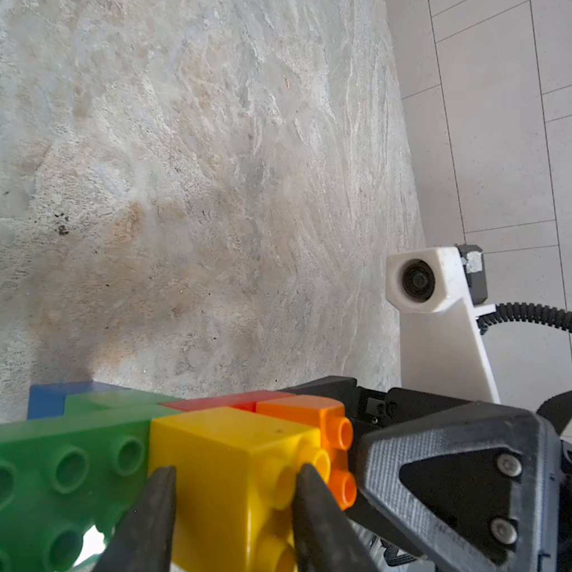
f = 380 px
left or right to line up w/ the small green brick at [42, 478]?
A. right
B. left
B.
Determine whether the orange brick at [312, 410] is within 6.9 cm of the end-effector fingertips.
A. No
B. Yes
B.
